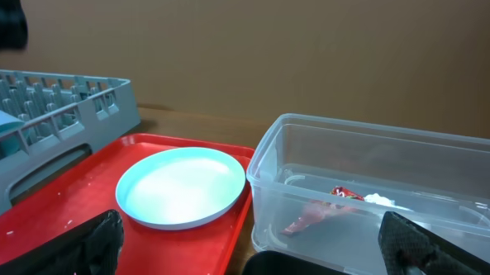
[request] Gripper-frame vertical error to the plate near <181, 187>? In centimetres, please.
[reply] 18.0 cm down
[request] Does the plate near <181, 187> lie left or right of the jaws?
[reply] left
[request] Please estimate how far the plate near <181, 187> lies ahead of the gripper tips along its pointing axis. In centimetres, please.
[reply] 25.5 cm
